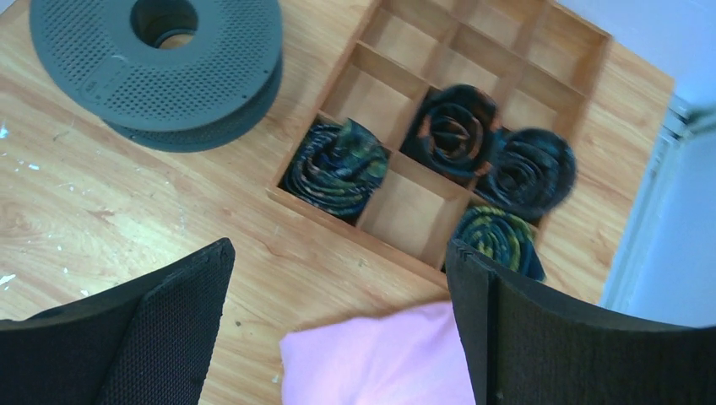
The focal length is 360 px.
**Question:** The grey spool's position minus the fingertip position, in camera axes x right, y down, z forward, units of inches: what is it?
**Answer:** [-5.4, -4.1, 6.0]

